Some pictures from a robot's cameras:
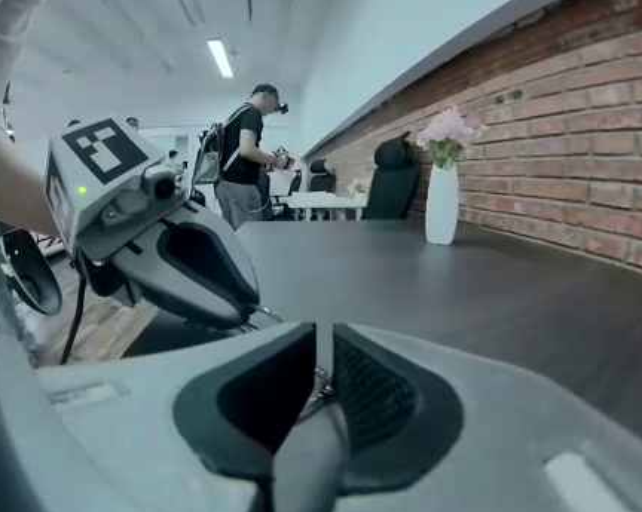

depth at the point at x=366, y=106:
1.30 metres
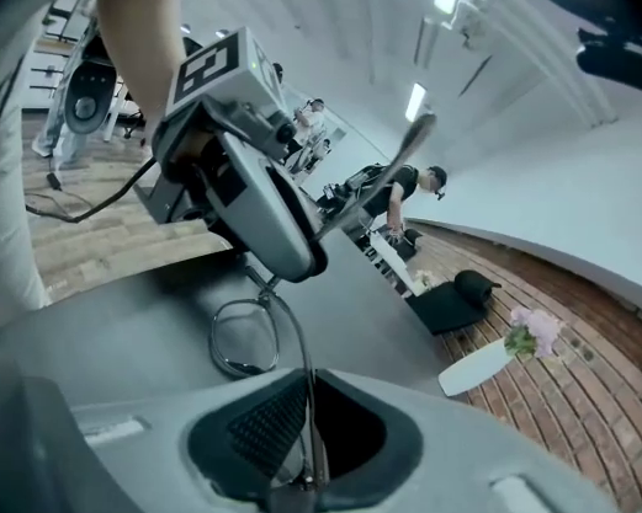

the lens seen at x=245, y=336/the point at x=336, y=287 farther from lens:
the point at x=336, y=287
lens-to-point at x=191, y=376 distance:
0.07 metres
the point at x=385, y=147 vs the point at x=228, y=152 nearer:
the point at x=228, y=152
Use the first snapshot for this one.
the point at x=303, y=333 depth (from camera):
0.11 metres
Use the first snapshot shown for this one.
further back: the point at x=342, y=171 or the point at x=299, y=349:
the point at x=342, y=171
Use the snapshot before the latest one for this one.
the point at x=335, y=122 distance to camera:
1.92 metres
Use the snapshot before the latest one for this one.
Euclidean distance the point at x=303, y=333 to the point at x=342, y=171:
2.37 metres
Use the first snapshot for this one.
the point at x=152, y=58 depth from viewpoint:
2.64 metres
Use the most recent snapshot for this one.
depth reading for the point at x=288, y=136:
0.16 metres
